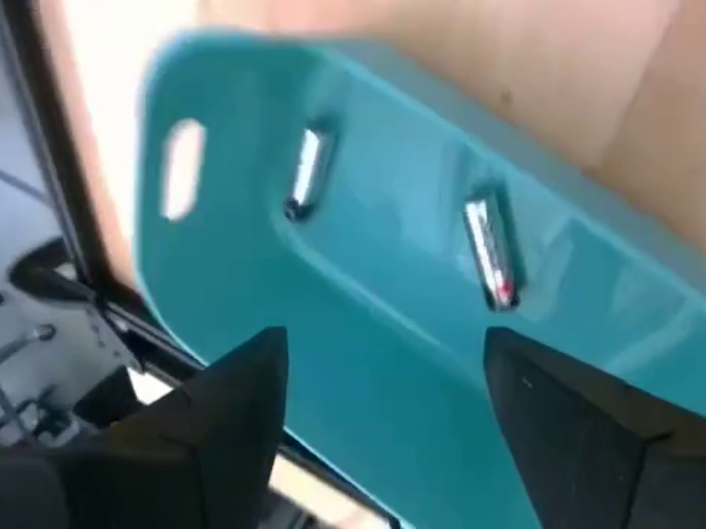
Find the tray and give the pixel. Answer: 299,175
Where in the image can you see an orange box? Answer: No orange box in this image.
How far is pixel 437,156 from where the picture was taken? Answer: 189 mm.
